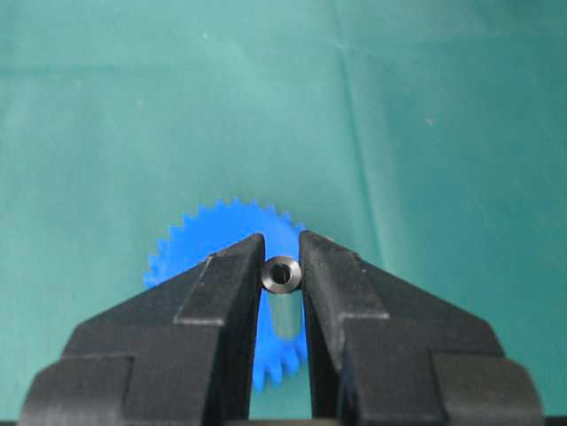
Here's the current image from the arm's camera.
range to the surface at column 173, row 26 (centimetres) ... 34.0
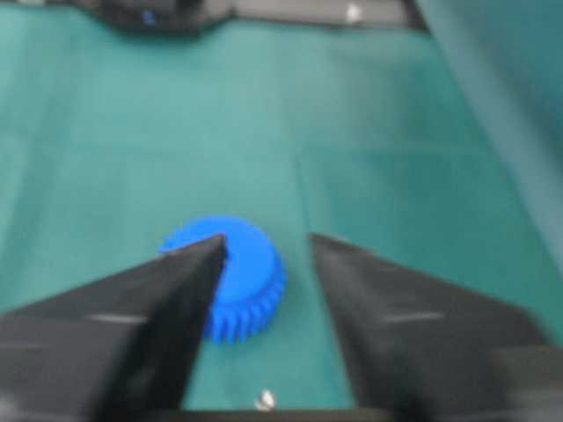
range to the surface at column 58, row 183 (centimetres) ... 46.7
